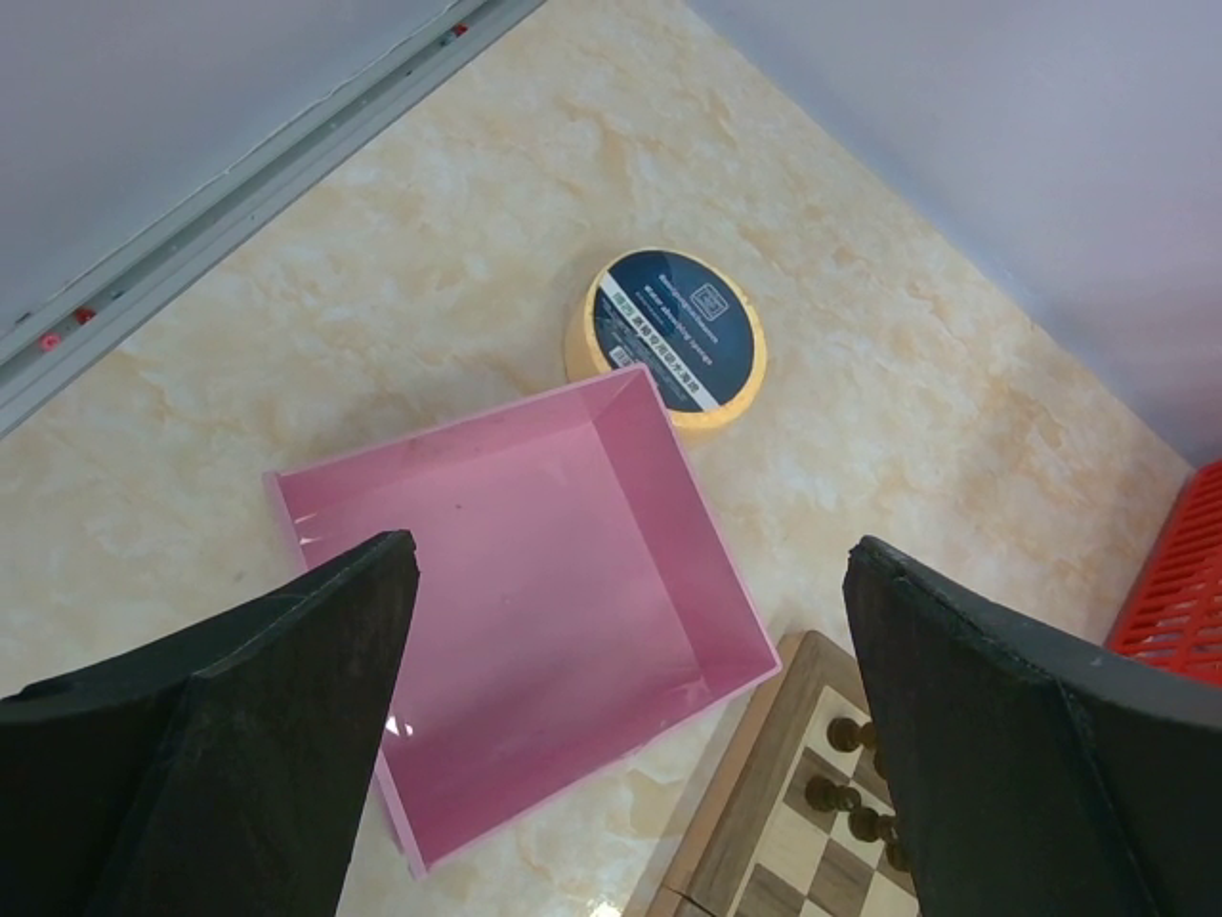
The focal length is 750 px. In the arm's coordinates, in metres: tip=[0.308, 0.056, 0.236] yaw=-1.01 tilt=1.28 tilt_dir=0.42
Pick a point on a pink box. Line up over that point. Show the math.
Pink box: at (587, 619)
Going straight down, the gripper lands at: (436, 664)
Offset right in the picture ≈ 0.071 m
Offset up in the picture ≈ 0.025 m
Picture right, in the arm's axes = (cos(yaw), sin(yaw)) = (cos(-1.01), sin(-1.01)) = (0.532, -0.847)
Picture up, in the arm's axes = (-sin(yaw), cos(yaw)) = (0.847, 0.532)
Move = offset right · picture right + offset up · picture up = 0.071 · (0.532, -0.847) + 0.025 · (0.847, 0.532) = (0.059, -0.047) m
New position = tip + move = (0.308, 0.056) + (0.059, -0.047) = (0.367, 0.009) m
Length of the move = √(0.059² + (-0.047)²) = 0.075 m
Already lined up (within 0.02 m)? 0.075 ≥ 0.02, so no
